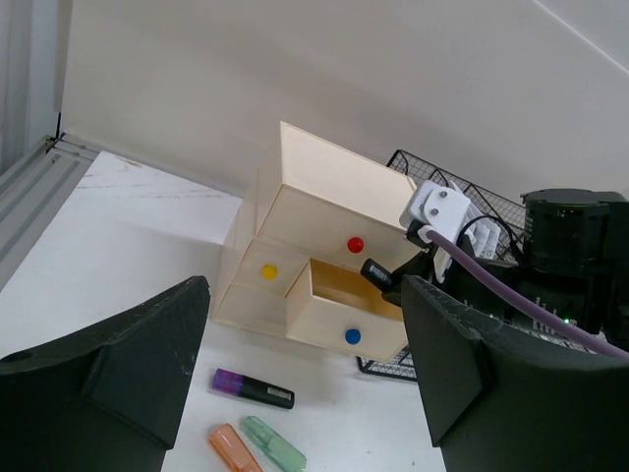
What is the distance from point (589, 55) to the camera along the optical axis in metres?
0.697

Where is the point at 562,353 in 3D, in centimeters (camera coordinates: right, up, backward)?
(4.6, -2.1, -7.2)

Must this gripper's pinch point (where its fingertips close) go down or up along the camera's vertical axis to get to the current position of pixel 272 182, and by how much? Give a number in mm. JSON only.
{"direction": "up", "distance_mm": 84}

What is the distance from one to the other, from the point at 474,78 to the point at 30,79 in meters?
0.806

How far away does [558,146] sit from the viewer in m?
0.810

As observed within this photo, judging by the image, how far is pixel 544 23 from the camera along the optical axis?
0.657 m

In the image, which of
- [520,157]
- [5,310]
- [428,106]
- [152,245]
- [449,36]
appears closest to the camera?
[5,310]

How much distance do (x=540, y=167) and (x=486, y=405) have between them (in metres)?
0.912

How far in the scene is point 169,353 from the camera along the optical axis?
0.111m

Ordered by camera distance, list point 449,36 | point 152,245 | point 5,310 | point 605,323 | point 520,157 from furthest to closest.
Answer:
point 520,157 > point 449,36 > point 152,245 > point 5,310 > point 605,323

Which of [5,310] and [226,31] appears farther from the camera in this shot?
[226,31]

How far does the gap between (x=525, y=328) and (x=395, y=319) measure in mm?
181

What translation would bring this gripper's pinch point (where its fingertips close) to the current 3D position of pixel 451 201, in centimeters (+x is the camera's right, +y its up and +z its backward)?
(11.5, 4.9, -16.2)

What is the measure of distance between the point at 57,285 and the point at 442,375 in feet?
1.643

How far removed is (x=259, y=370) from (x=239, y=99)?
1.525ft

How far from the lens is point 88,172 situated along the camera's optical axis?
0.630 metres

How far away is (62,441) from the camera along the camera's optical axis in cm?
6.8

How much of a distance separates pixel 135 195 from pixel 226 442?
43.0cm

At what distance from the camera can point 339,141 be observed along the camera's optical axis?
75.6cm

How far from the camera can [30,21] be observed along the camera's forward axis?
635mm

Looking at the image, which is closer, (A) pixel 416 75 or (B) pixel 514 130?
(A) pixel 416 75

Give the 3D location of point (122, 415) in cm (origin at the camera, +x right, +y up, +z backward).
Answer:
(-4.4, -3.9, -8.5)

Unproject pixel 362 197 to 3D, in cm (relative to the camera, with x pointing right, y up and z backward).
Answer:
(5.5, 5.4, -47.0)

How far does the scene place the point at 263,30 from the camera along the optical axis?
2.039 feet

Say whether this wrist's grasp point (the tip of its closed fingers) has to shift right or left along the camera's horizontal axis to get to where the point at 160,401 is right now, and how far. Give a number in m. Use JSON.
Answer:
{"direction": "left", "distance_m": 0.037}

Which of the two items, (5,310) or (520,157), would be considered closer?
(5,310)

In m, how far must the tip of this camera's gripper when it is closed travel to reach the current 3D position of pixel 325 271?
0.360
